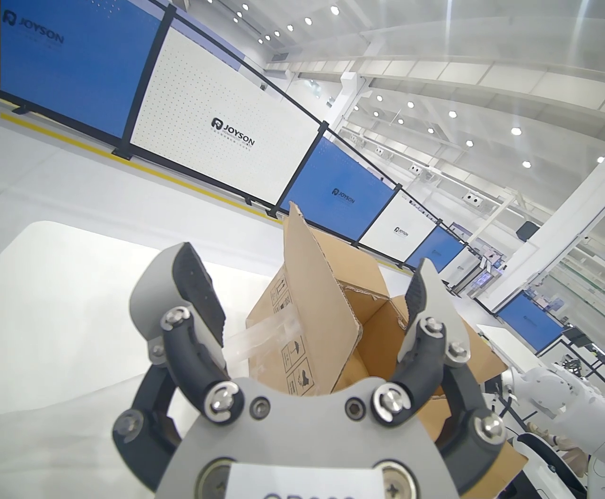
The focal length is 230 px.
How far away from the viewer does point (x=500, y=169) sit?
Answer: Looks like 772.6 cm.
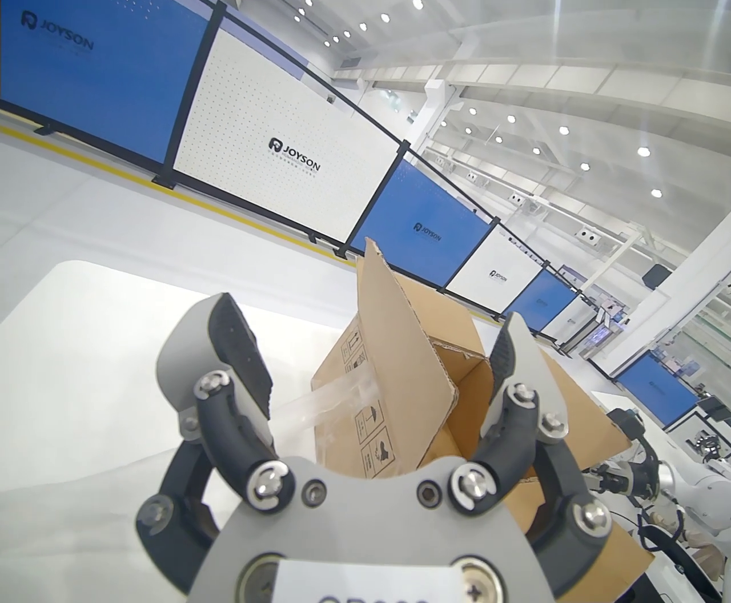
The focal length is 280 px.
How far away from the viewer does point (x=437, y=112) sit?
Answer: Looks like 817.4 cm.
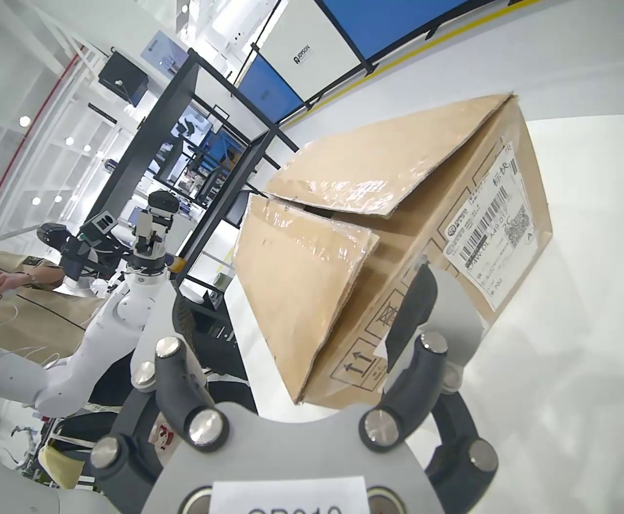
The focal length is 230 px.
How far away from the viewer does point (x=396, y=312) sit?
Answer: Looks like 15.3 cm.
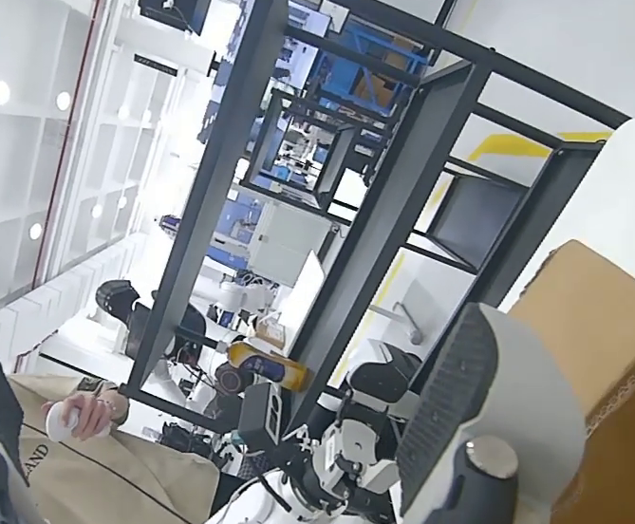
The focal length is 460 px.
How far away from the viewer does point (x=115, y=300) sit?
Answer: Looks like 175.0 cm.
